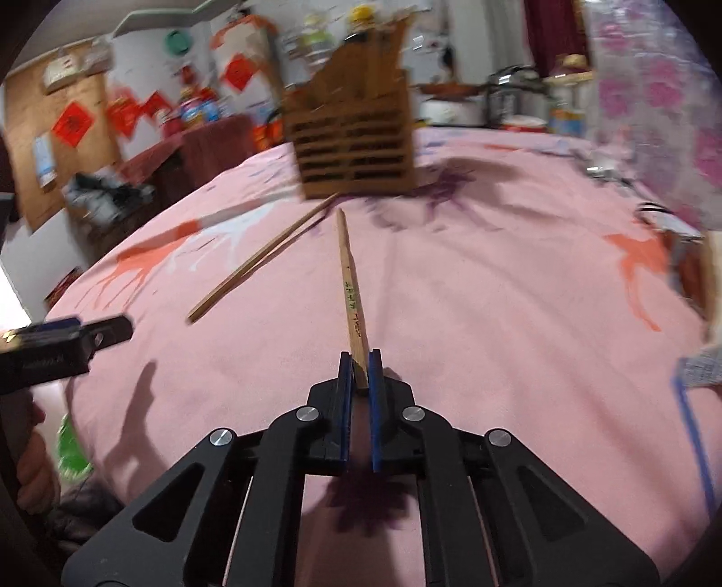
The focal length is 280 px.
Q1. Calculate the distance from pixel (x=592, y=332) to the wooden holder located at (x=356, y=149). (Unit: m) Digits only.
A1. 0.279

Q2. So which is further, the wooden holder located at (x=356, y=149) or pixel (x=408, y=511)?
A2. wooden holder located at (x=356, y=149)

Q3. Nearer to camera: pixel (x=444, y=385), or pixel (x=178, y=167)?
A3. pixel (x=444, y=385)

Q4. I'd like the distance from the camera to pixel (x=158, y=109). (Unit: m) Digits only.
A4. 1.739

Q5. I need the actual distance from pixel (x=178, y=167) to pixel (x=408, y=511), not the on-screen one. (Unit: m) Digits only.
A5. 2.020

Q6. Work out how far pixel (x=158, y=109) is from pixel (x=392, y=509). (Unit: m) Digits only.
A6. 3.185

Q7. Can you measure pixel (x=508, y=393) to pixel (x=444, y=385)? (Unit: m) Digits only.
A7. 0.030

